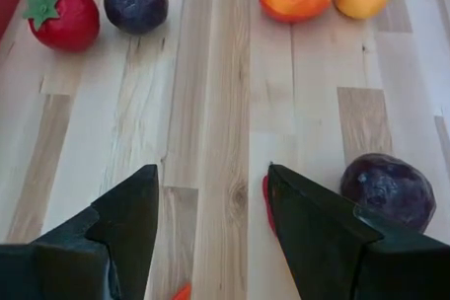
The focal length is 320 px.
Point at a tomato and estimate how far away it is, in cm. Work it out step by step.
Position in the image: (60, 14)
Opposite edges: (27, 8), (98, 24)
Span in pixels = sqrt((98 - 27)^2 + (24 - 8)^2) = 73 px
True span ≈ 6.5 cm
Distance from the camera = focal length * true span / span in pixels = 320 * 6.5 / 73 = 28.5 cm
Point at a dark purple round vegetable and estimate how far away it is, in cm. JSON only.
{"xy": [385, 186], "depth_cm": 22.8}
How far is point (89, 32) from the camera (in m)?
0.312
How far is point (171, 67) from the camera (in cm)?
33.4
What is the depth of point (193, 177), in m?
0.287
